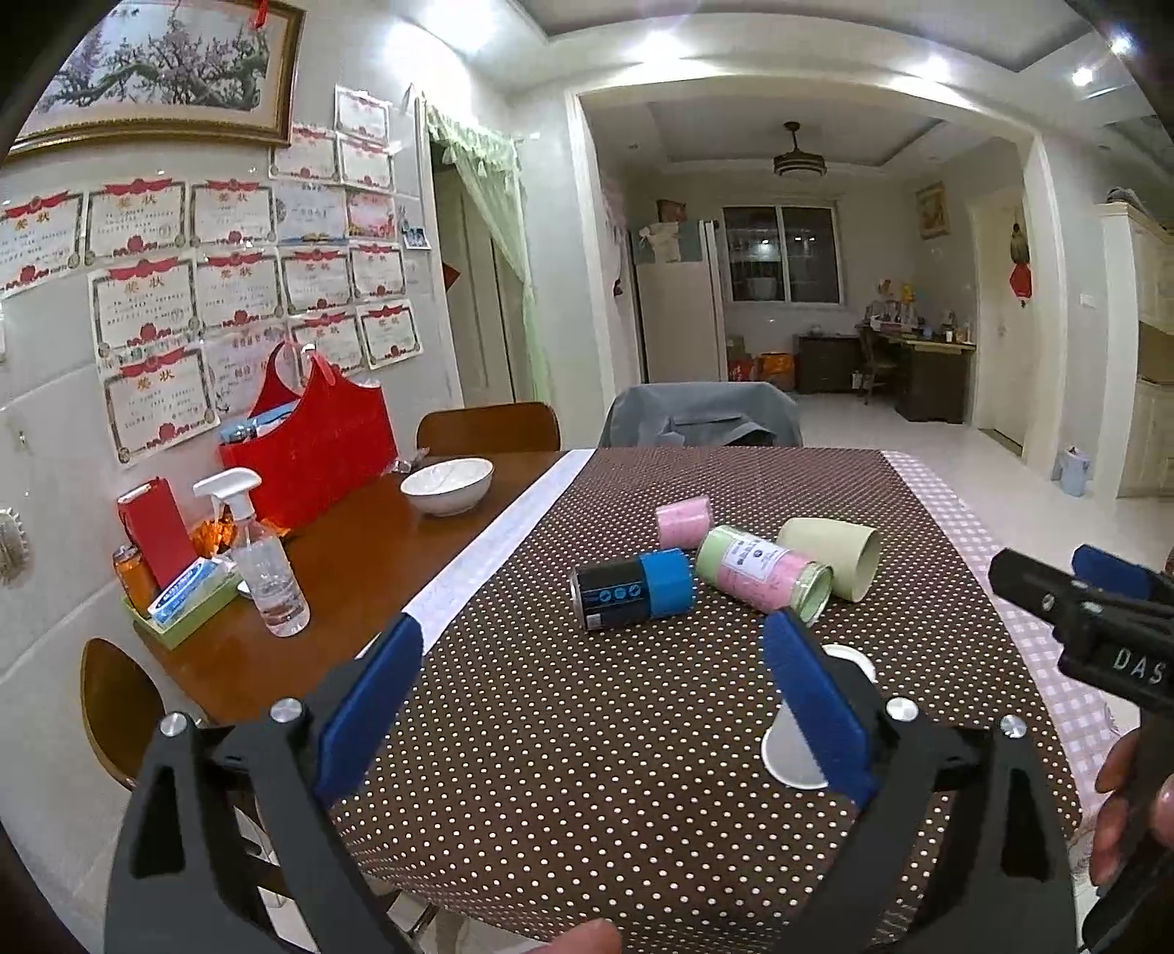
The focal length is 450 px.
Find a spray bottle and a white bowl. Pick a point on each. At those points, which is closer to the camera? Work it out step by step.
Spray bottle: pixel (258, 551), depth ≈ 43.1 cm
White bowl: pixel (462, 494), depth ≈ 72.0 cm
Comparison: 43.1 < 72.0
Closer: spray bottle
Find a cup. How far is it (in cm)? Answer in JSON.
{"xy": [850, 548], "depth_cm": 38.6}
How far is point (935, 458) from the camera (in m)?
2.429
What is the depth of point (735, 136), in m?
3.008
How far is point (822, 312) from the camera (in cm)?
429.5
